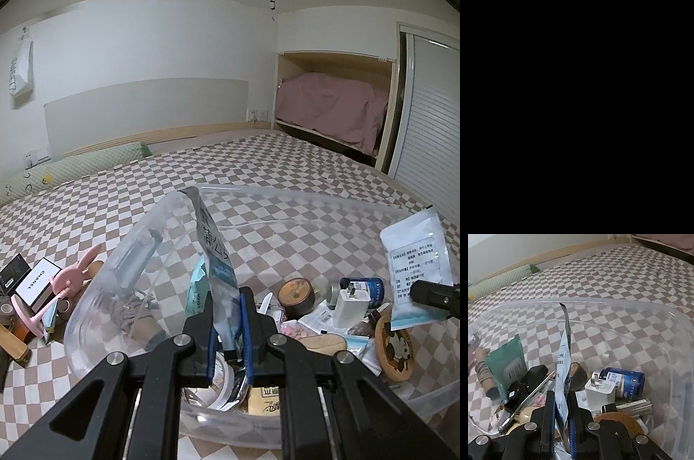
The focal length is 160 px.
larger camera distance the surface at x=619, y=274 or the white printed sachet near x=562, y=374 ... The surface at x=619, y=274.
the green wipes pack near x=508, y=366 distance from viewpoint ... 0.308 meters.
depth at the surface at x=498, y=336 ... 0.562 meters.
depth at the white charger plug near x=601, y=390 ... 0.227 meters.
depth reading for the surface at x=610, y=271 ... 0.770 meters.
